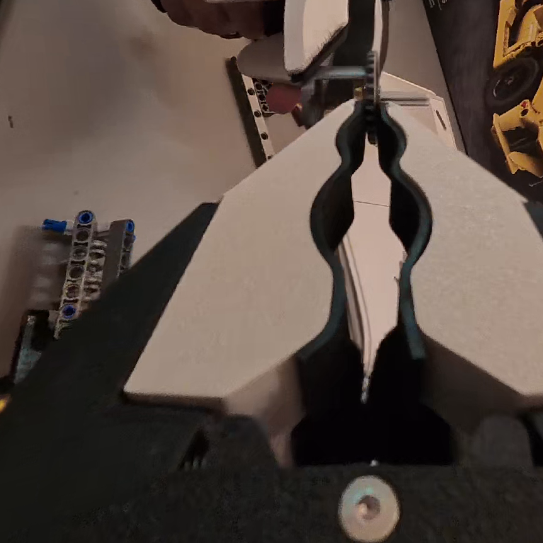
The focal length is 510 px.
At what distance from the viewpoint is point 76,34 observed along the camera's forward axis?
28.0 cm

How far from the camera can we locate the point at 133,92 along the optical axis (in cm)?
29.4

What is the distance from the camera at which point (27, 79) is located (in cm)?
26.3

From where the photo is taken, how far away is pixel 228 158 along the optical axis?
0.326 m

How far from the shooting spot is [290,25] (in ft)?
0.467

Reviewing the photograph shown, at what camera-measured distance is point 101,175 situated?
0.913ft

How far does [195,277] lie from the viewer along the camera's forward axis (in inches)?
3.40

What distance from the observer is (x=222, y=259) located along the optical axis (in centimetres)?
8.8

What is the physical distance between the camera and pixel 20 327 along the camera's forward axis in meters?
0.242
